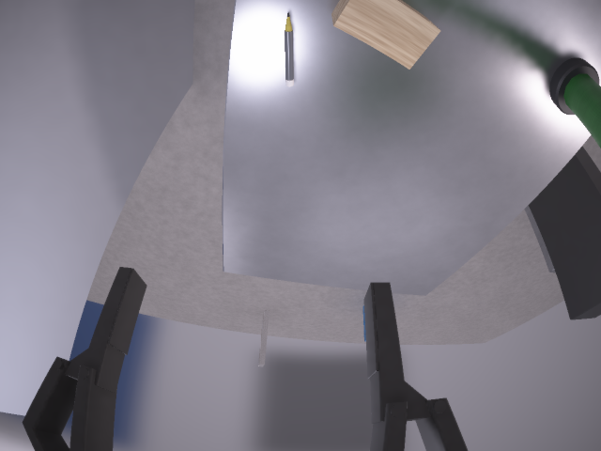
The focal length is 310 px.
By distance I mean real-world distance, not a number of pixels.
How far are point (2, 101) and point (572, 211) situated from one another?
169.3 cm

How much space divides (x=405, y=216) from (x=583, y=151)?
127.4 centimetres

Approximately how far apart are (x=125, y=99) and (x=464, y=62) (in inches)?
31.16

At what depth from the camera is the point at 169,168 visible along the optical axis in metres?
1.73

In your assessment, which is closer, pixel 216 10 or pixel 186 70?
pixel 216 10

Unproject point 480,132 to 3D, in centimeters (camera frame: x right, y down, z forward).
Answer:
(26.7, -13.7, 38.9)

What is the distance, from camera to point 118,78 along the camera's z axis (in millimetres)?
622

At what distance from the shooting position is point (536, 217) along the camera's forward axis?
3.690ft

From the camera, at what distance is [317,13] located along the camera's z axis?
280 mm

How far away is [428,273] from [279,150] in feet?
1.71

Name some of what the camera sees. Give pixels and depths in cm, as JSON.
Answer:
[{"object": "pen", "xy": [288, 53], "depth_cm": 31.3}, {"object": "block", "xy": [387, 27], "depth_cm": 24.5}]

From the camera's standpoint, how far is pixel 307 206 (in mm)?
547

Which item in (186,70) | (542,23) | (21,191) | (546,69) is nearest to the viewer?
(542,23)

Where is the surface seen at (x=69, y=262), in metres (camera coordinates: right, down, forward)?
(-0.523, 0.084, 0.558)

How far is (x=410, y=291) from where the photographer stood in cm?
82.8

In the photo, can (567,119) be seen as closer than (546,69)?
No

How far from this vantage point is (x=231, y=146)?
44.2 centimetres

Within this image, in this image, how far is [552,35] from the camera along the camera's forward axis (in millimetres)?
243
